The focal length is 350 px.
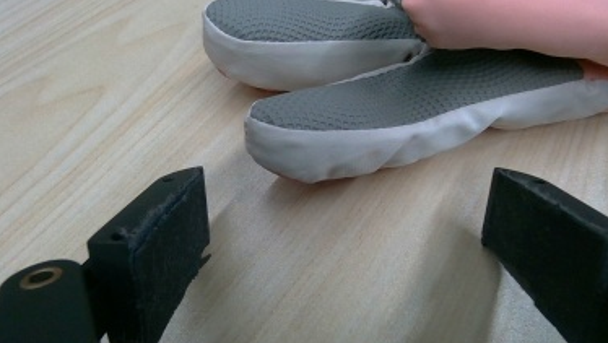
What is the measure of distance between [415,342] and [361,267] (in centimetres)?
2.3

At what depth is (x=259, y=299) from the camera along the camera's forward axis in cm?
9.6

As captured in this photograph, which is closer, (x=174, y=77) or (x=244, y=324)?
(x=244, y=324)

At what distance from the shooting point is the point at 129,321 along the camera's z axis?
0.205 ft

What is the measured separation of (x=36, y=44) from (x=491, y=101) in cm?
16.9

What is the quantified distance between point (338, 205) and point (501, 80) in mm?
60

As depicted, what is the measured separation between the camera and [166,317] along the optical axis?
0.07 m

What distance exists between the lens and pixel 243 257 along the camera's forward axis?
101mm

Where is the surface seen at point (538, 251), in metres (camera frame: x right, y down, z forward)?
(0.048, 0.016, 0.071)

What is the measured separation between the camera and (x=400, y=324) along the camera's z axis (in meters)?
0.09

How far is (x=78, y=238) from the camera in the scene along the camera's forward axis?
105mm

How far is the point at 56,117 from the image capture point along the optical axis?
0.12 meters

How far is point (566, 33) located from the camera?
88 mm

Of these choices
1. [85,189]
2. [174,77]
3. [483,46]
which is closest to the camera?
[483,46]

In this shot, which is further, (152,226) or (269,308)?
(269,308)

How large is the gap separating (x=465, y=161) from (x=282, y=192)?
0.06m

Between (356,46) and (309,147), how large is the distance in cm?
3.7

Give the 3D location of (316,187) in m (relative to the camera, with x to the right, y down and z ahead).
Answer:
(0.004, 0.005, 0.110)

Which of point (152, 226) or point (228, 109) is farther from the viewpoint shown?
point (228, 109)

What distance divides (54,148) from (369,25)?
0.11 meters

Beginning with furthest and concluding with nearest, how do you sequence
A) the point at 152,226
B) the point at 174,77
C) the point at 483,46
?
the point at 174,77, the point at 483,46, the point at 152,226

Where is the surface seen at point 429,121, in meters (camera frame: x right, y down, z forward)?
(0.035, -0.014, 0.095)

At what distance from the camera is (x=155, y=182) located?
0.08m
